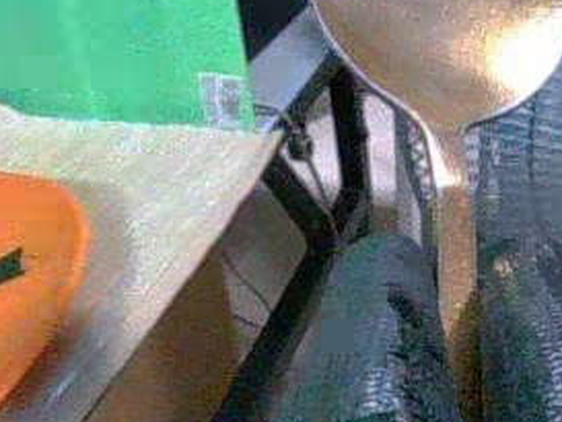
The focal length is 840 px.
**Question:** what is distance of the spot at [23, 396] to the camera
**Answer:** ~26.9cm

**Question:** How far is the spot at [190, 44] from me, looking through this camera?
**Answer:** ~38.4cm

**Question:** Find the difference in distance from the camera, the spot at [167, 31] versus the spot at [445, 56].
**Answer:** ~26.4cm

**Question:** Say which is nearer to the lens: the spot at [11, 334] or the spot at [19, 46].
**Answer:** The spot at [11, 334]

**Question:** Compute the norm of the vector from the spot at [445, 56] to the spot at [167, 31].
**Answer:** ~28.0cm

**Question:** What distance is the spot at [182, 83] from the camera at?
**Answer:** ~39.8cm

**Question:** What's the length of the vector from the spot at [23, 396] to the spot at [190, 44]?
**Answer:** ~18.0cm

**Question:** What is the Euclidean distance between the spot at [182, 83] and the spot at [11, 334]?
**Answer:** ~16.3cm

